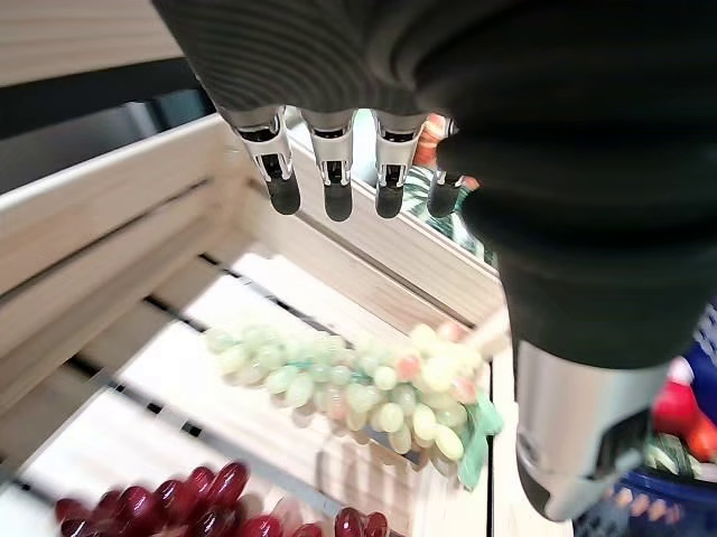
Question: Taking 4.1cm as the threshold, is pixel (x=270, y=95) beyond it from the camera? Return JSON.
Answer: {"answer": true}

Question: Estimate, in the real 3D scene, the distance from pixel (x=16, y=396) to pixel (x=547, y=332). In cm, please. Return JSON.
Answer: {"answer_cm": 32.5}

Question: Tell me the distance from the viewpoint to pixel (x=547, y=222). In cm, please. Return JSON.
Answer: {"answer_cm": 5.8}

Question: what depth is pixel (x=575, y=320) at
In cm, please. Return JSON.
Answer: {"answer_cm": 6.1}

